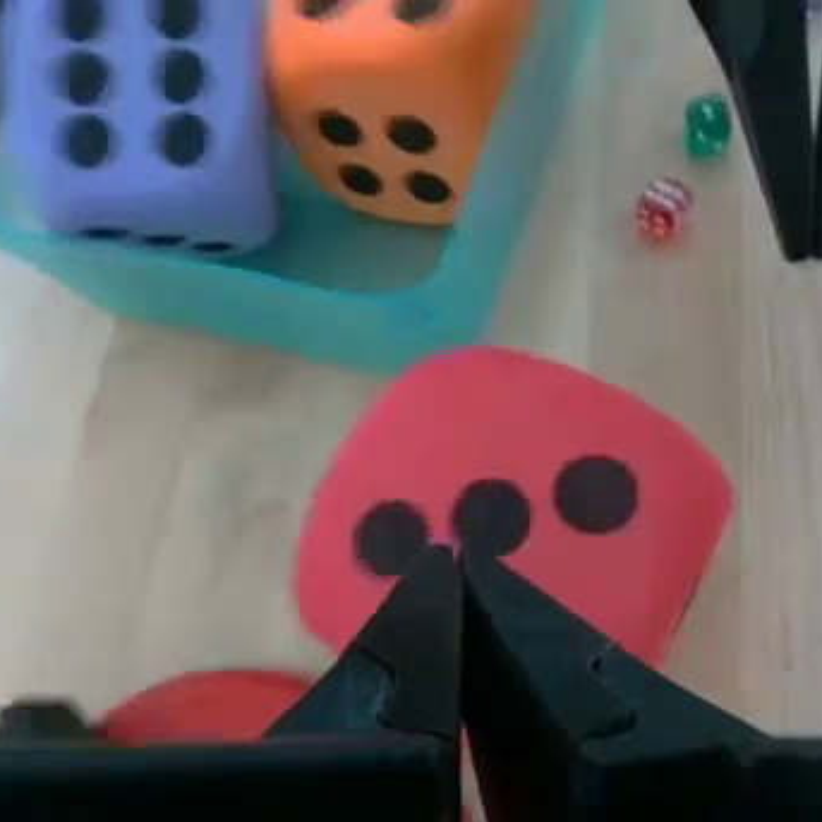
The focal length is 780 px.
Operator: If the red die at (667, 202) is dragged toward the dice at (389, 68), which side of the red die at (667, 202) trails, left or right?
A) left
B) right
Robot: B
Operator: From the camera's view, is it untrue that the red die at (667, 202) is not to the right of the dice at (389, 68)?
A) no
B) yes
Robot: B
